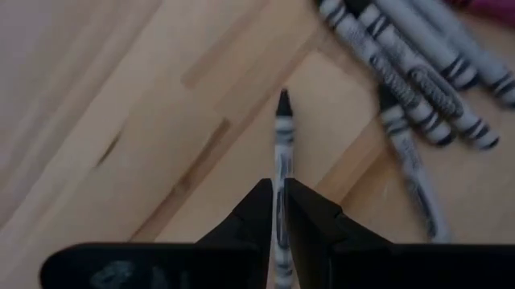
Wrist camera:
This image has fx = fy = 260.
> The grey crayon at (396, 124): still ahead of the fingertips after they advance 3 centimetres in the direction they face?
no
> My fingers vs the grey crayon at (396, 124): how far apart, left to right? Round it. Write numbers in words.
right: five centimetres
